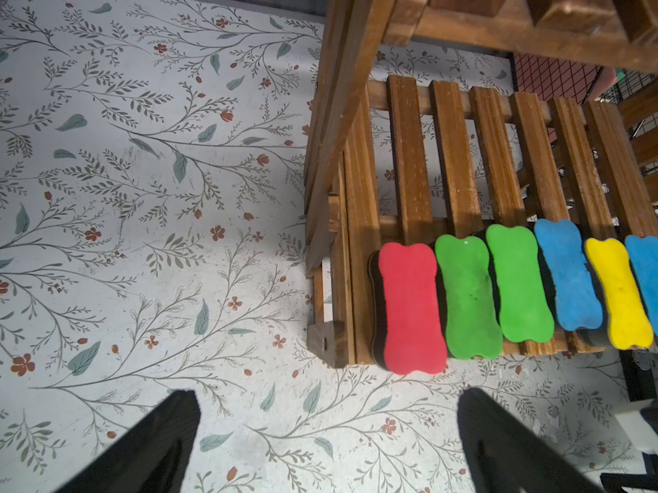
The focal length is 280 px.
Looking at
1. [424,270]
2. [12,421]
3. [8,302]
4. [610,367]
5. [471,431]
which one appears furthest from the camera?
[610,367]

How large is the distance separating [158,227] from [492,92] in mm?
356

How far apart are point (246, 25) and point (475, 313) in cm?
46.2

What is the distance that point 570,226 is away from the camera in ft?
0.643

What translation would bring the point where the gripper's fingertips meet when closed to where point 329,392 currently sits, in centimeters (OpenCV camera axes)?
(0.2, 9.5, 20.0)

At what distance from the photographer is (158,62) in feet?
1.177

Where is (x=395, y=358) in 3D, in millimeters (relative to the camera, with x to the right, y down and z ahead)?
(35, 56, 147)

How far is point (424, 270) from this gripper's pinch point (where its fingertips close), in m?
0.098

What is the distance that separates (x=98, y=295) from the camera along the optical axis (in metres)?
0.279

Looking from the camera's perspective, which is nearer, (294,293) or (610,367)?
(294,293)

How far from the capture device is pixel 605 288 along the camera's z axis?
0.604 feet

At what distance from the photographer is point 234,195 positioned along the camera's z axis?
33.3cm

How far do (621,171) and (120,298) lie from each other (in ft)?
1.589

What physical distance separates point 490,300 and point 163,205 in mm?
332

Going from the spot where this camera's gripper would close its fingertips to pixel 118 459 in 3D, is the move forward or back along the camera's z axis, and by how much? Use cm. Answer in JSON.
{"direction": "back", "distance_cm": 3.1}

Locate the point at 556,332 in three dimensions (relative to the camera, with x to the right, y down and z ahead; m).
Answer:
(0.148, 0.052, 0.183)

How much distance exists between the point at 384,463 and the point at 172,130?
0.431 metres

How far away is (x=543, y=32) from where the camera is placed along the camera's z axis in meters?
0.098

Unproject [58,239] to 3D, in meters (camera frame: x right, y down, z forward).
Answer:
(-0.285, -0.007, 0.284)

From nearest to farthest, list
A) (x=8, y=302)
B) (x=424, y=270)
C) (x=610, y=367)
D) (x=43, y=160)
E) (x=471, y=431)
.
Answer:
1. (x=471, y=431)
2. (x=424, y=270)
3. (x=8, y=302)
4. (x=43, y=160)
5. (x=610, y=367)

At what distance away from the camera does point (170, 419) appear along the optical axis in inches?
3.15

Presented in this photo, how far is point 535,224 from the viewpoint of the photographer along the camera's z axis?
19.1 centimetres

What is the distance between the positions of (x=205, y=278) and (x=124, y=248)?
0.300 feet

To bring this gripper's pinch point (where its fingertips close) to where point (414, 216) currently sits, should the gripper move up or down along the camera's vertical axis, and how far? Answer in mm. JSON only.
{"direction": "up", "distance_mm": 70}

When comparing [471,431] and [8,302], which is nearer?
[471,431]

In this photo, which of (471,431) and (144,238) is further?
(144,238)

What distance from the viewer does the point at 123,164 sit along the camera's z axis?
317 millimetres
